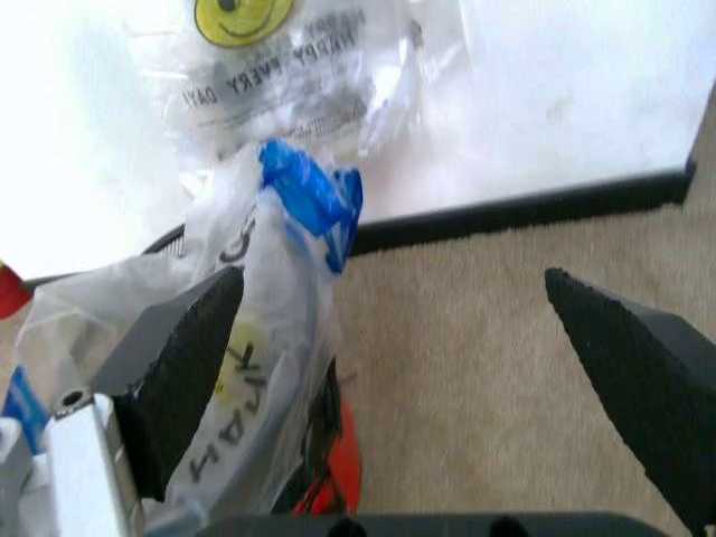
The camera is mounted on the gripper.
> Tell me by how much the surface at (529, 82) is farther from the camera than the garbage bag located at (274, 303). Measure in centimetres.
18.9
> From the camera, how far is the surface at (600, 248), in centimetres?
53.2
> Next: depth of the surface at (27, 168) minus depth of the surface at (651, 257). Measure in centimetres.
13.1
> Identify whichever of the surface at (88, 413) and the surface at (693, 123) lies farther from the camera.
surface at (693, 123)
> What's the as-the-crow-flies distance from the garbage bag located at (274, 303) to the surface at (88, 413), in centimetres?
20.6
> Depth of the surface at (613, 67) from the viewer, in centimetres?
43.6
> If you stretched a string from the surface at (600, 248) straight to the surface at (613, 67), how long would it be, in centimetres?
19.3
